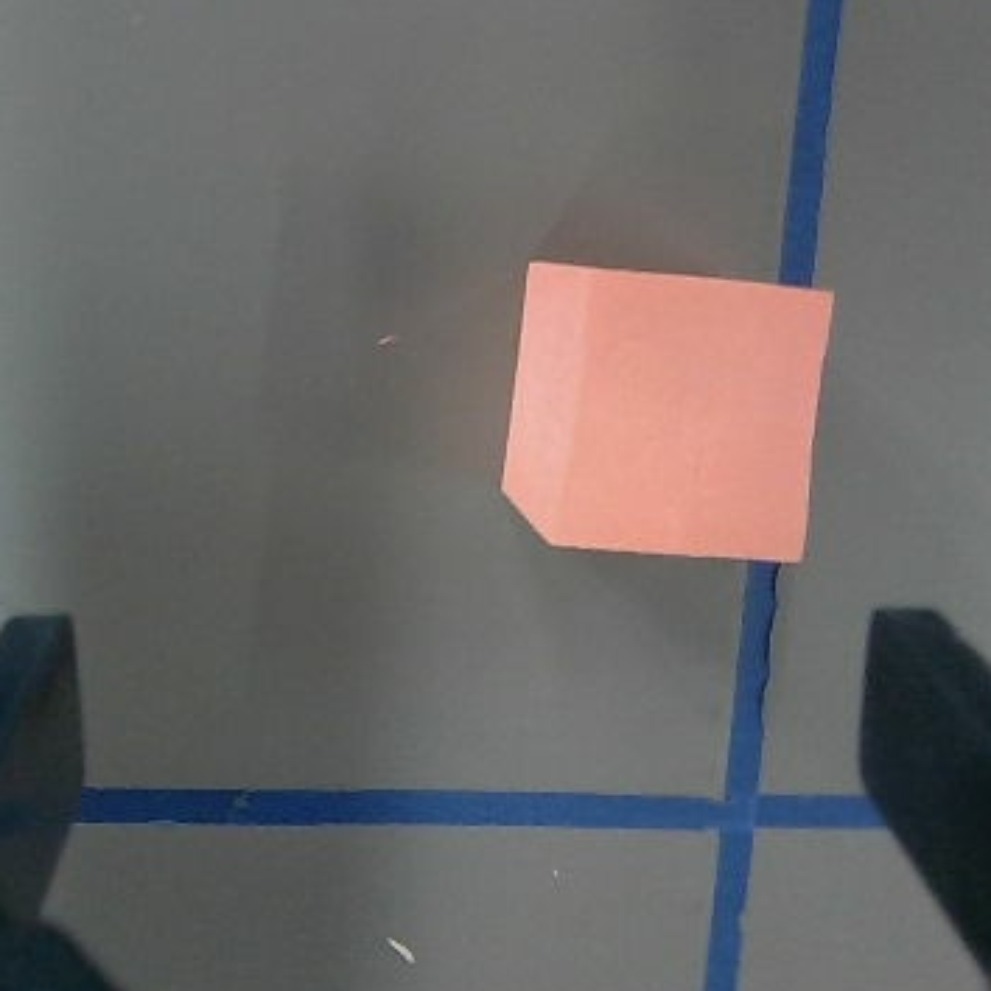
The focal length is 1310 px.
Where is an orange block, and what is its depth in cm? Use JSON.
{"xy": [664, 396], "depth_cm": 29.6}
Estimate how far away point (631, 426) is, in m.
0.296
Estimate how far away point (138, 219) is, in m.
0.341
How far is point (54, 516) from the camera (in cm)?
34.5
